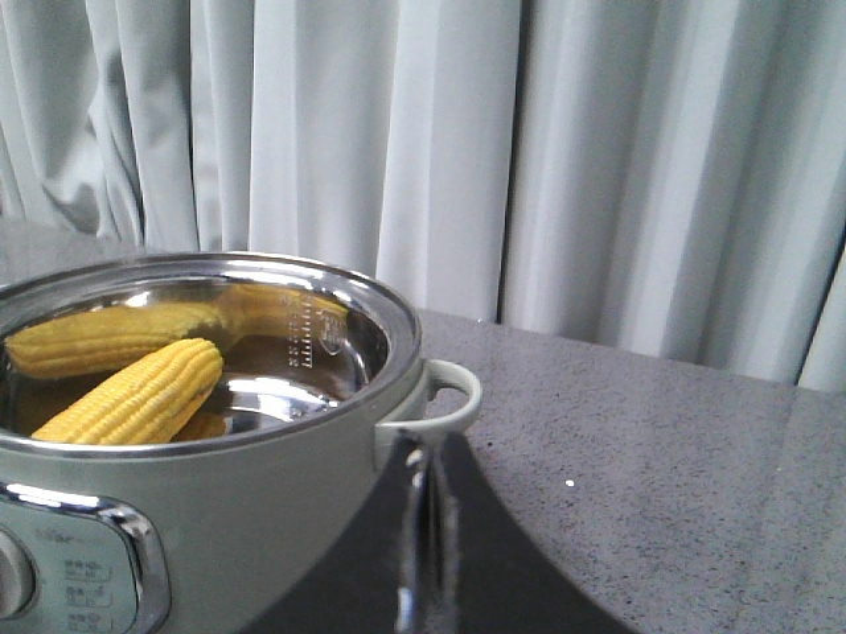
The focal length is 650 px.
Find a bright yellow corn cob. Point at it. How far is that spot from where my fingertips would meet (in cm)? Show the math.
Where the fingertips would meet: at (431, 478), depth ≈ 11.7 cm
Bright yellow corn cob: at (101, 340), depth ≈ 41.1 cm
Forward = object depth − fingertip depth = 41.1 − 11.7 = 29.4 cm
Right of the fingertips ≈ -20.7 cm
Down from the fingertips ≈ -0.9 cm
Straight-line distance = √(forward² + right² + down²) = √(29.4² + (-20.7)² + (-0.9)²) = 36.0 cm
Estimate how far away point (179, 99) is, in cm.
81.7
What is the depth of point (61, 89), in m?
0.874
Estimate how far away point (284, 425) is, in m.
0.250
